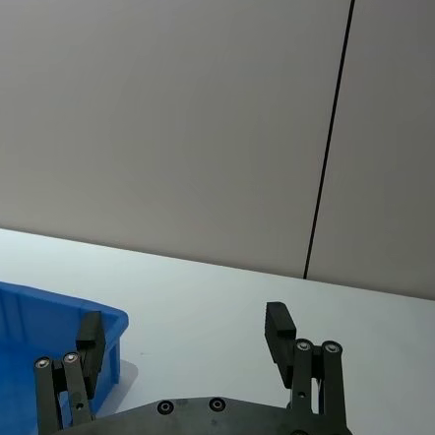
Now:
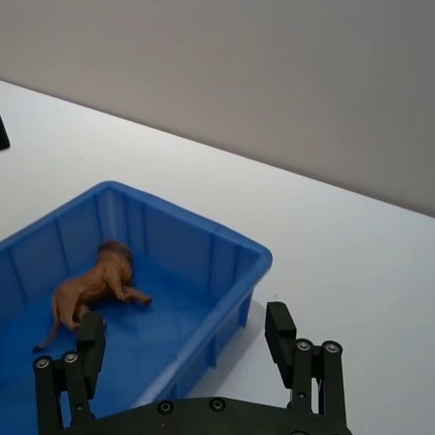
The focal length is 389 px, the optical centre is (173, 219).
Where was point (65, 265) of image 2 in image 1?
out of view
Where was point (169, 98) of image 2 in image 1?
[36, 205]
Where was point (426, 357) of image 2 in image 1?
[257, 373]
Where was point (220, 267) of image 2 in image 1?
hidden
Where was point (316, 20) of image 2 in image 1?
[143, 138]
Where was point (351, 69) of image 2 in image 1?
[175, 170]
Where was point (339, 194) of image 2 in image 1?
[186, 265]
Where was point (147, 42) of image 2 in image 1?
[10, 160]
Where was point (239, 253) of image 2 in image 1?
[103, 320]
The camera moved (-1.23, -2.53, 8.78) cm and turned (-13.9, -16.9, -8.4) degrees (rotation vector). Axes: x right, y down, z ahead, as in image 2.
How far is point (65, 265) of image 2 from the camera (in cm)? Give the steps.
Match in image 1: out of view, so can't triangulate
Depth by eye ≈ 35.8 cm
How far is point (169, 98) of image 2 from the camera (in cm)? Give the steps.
Match in image 1: (36, 205)
Lens distortion: small
Corrected for the turn = (36, 205) rotated by (13.9, 16.9, 8.4) degrees = (163, 99)
Shift in x = 163 − 169 = -6 px, too small to triangulate
Depth by eye ≈ 59.0 cm
